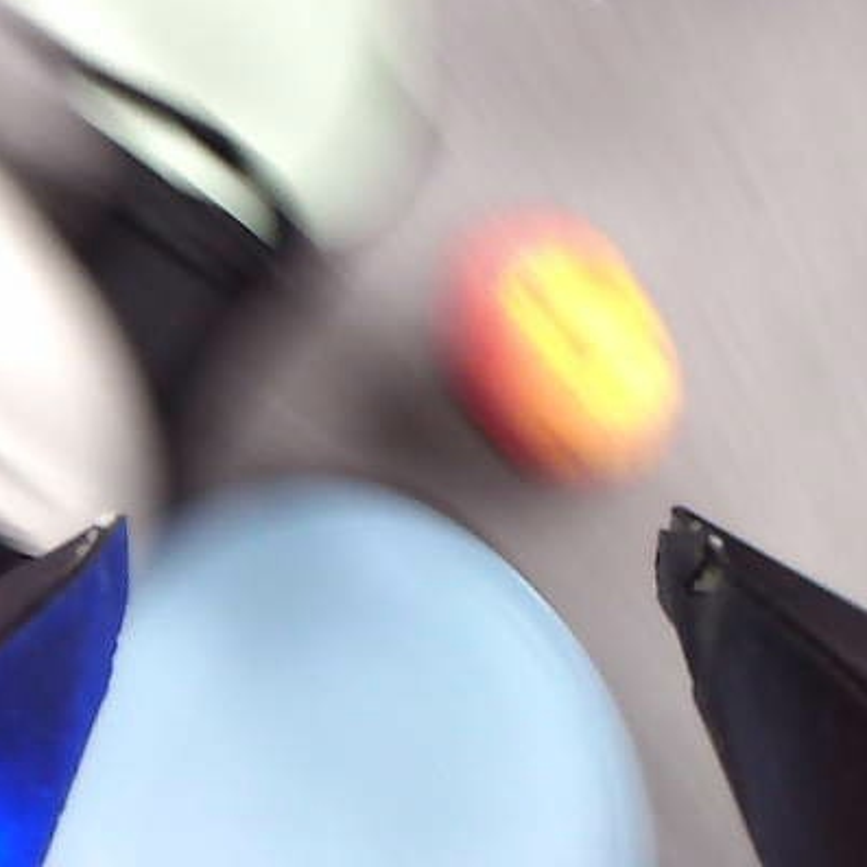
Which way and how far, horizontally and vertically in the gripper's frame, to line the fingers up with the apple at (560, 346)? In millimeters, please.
right 55 mm, then down 45 mm
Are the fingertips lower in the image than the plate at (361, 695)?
no
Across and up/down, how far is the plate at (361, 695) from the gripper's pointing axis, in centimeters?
left 1.2 cm, then down 16.6 cm
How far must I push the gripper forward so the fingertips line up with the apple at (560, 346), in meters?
approx. 0.197 m
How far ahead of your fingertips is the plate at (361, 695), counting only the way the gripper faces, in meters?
approx. 0.169 m
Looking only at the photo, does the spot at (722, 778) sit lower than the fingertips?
yes
